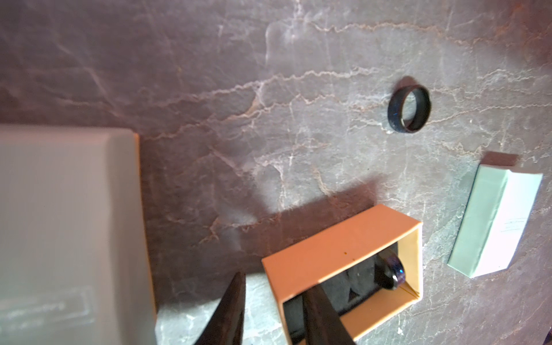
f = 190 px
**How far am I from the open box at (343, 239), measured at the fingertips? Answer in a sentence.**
The straight-line distance between the gripper tips and the open box at (343, 239) is 3.9 centimetres.

